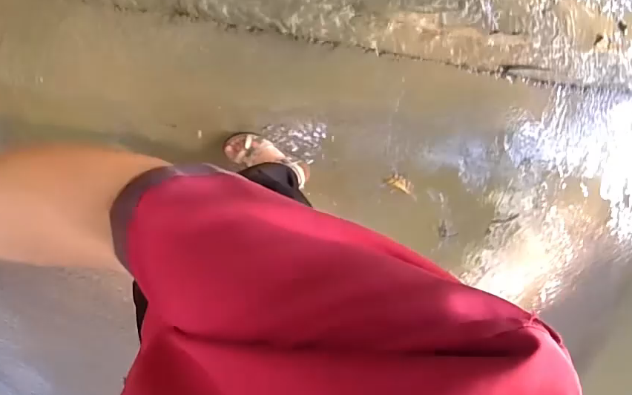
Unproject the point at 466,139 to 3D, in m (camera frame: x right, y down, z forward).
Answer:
(0.537, -0.202, 1.543)

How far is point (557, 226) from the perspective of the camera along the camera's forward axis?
1841 millimetres

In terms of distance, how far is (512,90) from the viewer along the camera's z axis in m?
1.567

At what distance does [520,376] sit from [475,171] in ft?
5.036

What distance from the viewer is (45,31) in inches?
39.83

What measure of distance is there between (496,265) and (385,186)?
675 mm

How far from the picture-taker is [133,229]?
244mm

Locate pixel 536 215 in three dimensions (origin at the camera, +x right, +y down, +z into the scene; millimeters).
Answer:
(940, 57, 1768)

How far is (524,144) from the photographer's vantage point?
1.652 metres

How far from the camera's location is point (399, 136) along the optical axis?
4.678ft

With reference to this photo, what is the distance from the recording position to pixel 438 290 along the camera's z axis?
0.575ft

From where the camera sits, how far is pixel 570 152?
1.764 metres

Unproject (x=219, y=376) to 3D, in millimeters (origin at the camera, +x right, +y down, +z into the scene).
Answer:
(-40, 79, 189)

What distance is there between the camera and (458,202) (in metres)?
1.591
